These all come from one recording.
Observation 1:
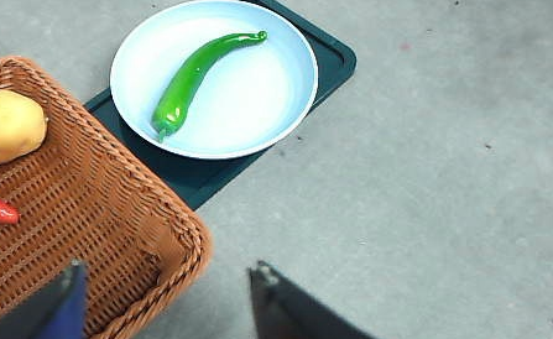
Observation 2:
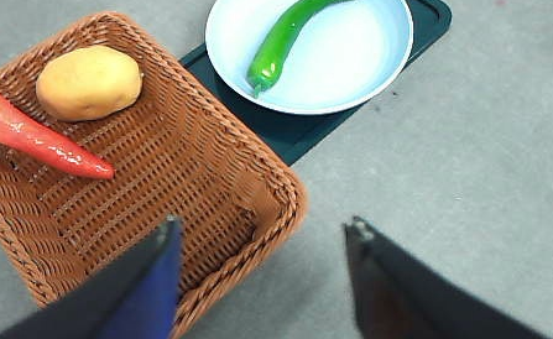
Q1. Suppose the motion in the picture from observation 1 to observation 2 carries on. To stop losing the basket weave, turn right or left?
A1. right

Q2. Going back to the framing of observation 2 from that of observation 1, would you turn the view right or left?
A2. left

